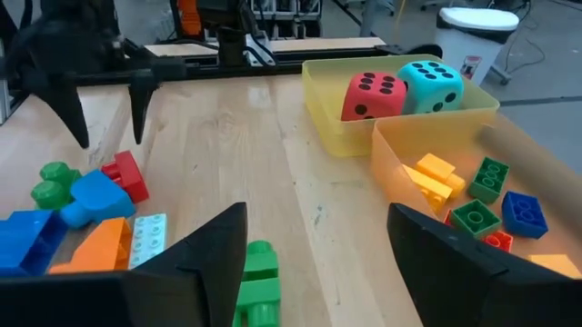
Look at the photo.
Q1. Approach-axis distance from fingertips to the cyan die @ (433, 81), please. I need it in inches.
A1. ~13.4 in

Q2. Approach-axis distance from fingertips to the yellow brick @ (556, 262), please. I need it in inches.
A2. ~5.0 in

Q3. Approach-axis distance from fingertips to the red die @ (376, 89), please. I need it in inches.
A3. ~12.4 in

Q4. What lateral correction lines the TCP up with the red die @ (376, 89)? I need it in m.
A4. right by 0.103 m

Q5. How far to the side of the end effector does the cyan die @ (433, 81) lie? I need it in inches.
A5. right by 7.4 in

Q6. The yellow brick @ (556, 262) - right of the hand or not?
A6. yes

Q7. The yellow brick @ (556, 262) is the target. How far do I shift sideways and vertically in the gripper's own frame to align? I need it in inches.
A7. right by 9.2 in; down by 4.9 in

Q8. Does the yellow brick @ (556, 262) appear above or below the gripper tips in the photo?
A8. below

